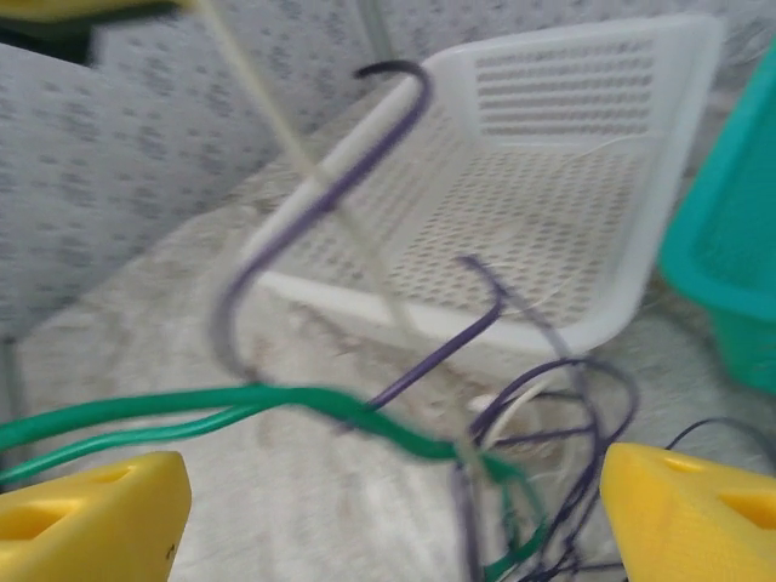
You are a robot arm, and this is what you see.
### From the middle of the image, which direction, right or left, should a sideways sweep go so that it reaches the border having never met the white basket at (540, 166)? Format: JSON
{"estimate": "left"}

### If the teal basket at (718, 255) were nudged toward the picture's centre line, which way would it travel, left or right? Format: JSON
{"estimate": "left"}

